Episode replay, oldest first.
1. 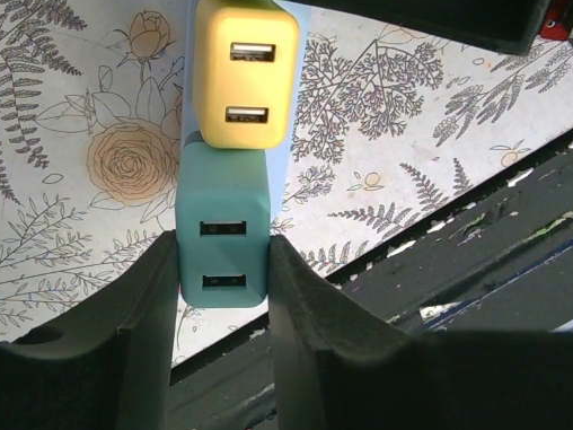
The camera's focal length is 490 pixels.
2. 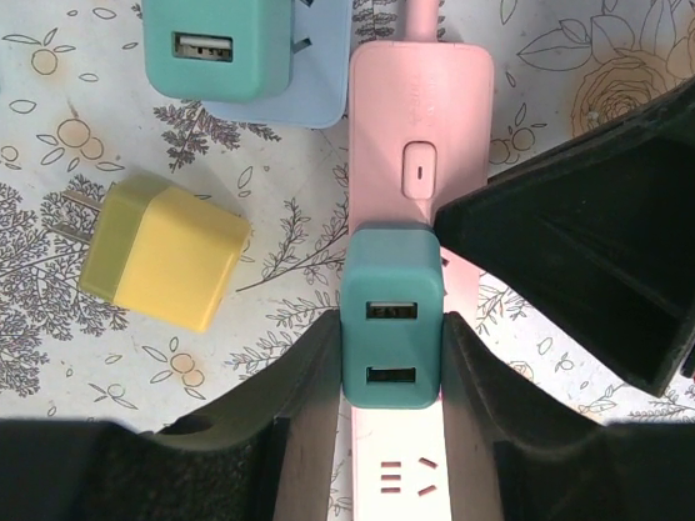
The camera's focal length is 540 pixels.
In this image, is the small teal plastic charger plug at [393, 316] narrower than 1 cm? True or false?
false
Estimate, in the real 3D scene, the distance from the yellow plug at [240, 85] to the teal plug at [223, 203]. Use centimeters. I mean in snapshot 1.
3
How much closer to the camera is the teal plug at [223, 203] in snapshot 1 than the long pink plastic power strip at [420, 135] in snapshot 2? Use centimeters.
4
